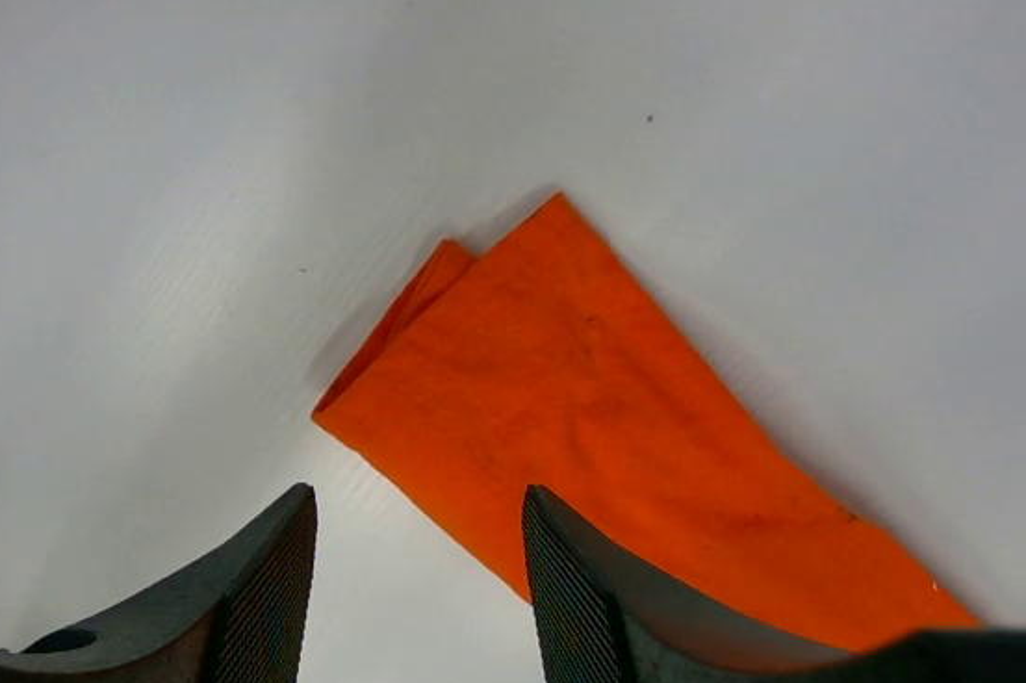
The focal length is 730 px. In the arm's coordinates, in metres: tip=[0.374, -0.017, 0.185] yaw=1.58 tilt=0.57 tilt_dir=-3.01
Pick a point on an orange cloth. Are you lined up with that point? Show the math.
Orange cloth: pixel (520, 368)
Where the gripper would land: (449, 340)
Gap right in the image: about 0.030 m
Gap up in the image: about -0.012 m
Image right, in the arm's axes = (cos(yaw), sin(yaw)) = (cos(1.58), sin(1.58)) = (-0.009, 1.000)
Image up, in the arm's axes = (-sin(yaw), cos(yaw)) = (-1.000, -0.009)
Move = gap right * image right + gap up * image up = 0.030 * (-0.009, 1.000) + (-0.012) * (-1.000, -0.009) = (0.012, 0.030) m
New position = tip + move = (0.374, -0.017) + (0.012, 0.030) = (0.386, 0.013) m
Length of the move = sqrt(0.012^2 + 0.030^2) = 0.032 m
Lined up (within 0.02 m)? 0.032 >= 0.02, so no
